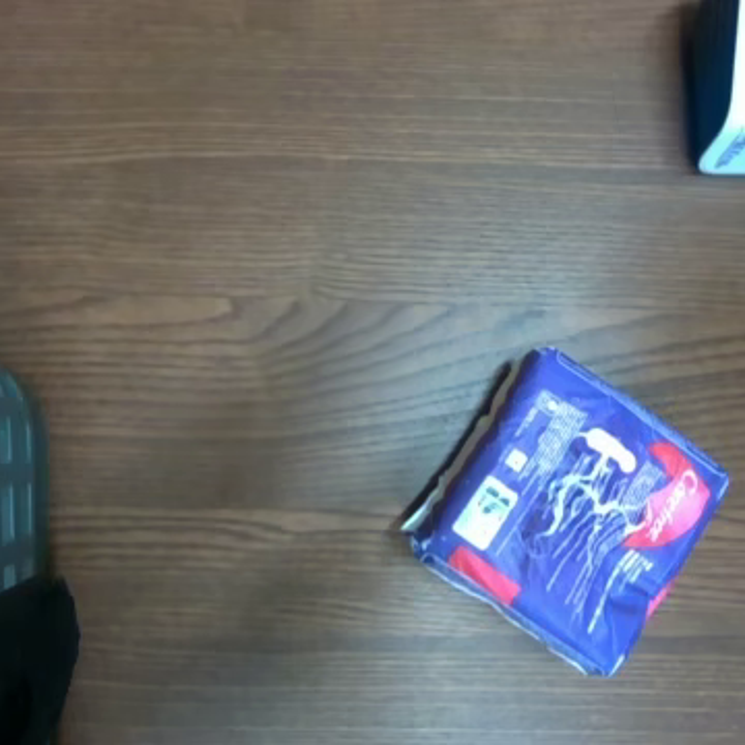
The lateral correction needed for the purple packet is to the right.
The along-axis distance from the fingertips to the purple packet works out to 0.199 meters.
